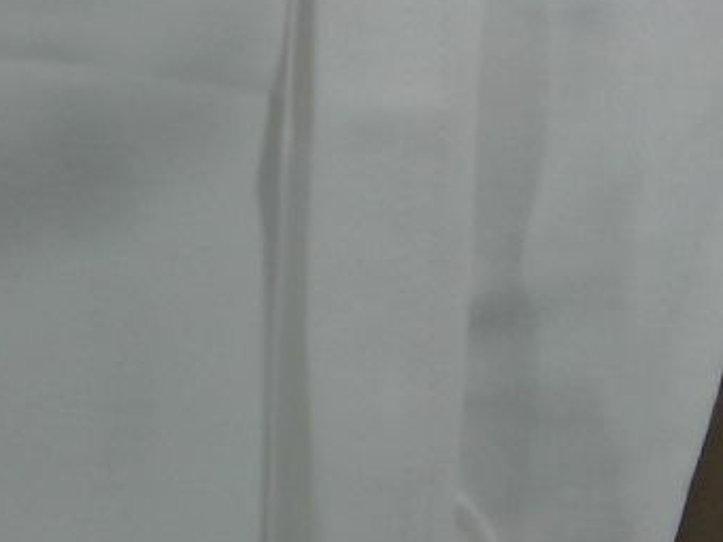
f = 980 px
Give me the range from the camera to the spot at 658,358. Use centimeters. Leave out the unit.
18.7
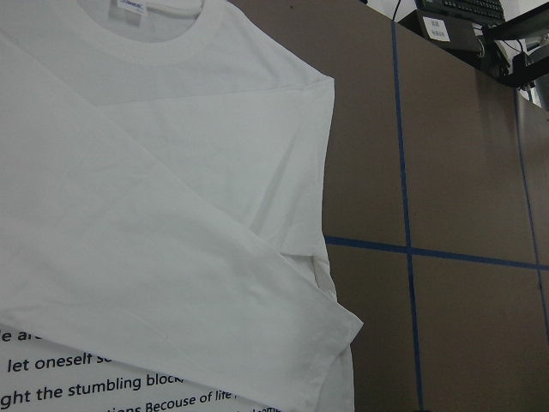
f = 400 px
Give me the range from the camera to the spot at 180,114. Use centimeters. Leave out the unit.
42.2
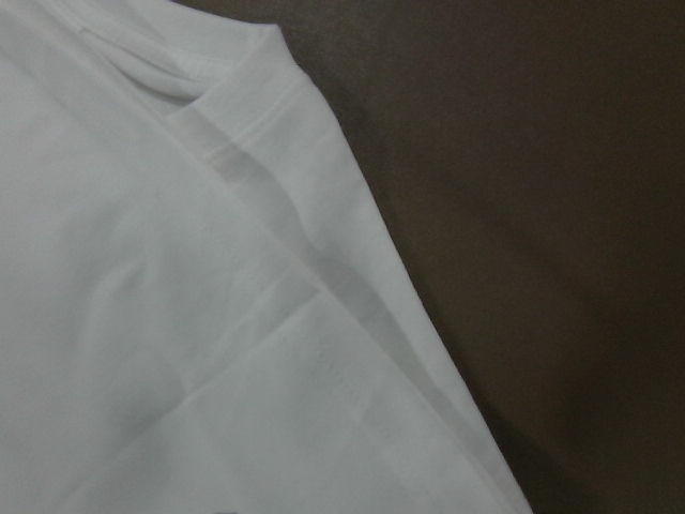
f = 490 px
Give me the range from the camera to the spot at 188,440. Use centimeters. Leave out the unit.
17.6
